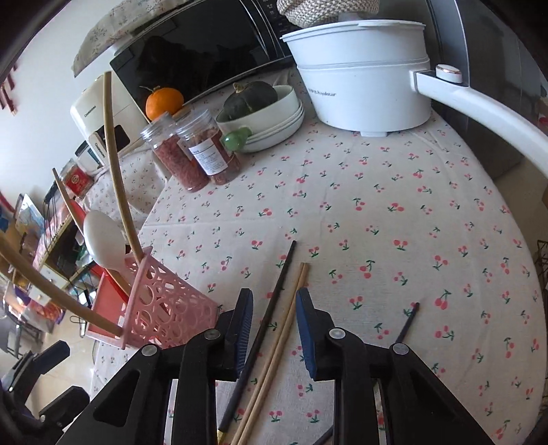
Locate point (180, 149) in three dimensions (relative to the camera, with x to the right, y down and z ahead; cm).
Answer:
(-15.0, -14.4, 28.6)

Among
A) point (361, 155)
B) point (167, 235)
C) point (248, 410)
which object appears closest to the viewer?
point (248, 410)

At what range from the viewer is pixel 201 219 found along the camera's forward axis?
295mm

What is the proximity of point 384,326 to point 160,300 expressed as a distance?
6.74 inches

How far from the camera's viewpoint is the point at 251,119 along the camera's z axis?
0.28 meters

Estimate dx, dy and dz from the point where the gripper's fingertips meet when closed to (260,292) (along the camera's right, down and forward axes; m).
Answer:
(-0.015, 0.013, 0.068)

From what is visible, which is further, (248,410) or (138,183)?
(138,183)

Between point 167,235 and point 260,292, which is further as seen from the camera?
point 167,235

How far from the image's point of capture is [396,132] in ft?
0.84

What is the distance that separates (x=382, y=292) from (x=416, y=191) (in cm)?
12.5

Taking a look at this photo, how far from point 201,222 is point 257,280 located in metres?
0.14

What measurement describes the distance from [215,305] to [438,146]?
356 millimetres

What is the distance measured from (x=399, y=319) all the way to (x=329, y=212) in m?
0.13

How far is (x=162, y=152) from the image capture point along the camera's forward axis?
280mm

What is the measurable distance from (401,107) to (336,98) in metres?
0.09

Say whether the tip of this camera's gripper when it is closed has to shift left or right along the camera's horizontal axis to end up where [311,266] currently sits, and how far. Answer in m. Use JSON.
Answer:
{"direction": "right", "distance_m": 0.033}

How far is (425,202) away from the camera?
0.593 ft

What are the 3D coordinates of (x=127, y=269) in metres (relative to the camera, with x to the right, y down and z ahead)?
(-0.124, 0.024, 0.144)

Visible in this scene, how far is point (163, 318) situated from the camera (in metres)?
0.13

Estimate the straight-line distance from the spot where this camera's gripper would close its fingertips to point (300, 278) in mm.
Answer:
63

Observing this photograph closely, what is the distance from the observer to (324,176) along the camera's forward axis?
255 millimetres

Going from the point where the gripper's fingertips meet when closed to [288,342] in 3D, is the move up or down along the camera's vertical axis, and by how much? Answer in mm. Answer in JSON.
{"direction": "down", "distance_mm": 47}

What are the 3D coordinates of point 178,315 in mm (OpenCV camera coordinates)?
(-78, 60, 151)

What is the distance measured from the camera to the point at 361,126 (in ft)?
0.84

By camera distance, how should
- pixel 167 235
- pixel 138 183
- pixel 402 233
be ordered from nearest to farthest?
pixel 402 233 → pixel 167 235 → pixel 138 183

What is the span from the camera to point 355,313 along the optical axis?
153 mm
